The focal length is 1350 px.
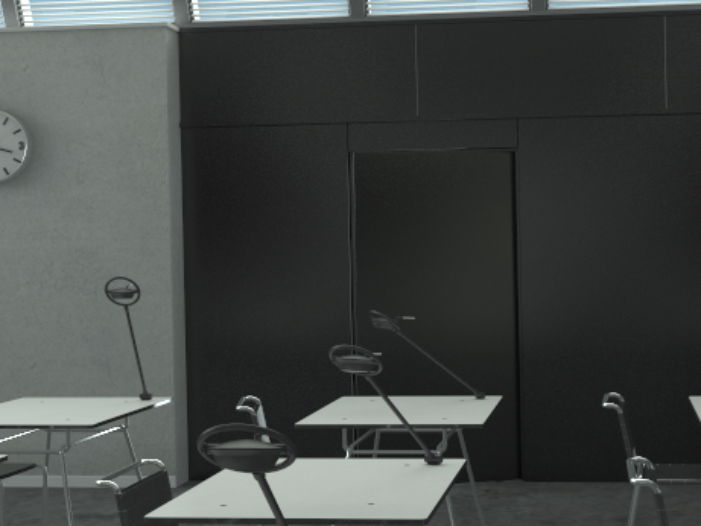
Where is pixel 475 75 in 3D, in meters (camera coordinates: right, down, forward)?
(0.68, -1.02, 7.29)

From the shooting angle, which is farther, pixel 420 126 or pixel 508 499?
pixel 420 126

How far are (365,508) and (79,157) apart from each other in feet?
15.0

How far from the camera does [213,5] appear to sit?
759 cm

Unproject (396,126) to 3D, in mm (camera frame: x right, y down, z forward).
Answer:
(252, -747, 7396)

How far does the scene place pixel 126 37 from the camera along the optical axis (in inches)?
294

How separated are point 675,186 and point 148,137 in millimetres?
2866

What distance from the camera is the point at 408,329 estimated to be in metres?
7.25

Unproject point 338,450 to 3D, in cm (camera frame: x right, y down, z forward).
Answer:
(-6, 104, 750)

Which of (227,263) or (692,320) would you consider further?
(227,263)

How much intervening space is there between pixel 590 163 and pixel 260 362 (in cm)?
213

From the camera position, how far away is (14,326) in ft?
24.9

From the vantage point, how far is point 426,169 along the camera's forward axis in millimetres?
7260

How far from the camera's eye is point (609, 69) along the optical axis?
7152 mm

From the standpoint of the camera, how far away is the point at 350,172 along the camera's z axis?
7.48 meters

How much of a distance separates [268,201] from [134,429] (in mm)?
1446

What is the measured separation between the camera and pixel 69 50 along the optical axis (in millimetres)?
7528

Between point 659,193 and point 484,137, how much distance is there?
0.99 m

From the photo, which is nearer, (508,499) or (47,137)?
(508,499)

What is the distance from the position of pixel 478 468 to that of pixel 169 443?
1689 millimetres

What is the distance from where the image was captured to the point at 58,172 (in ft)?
24.7
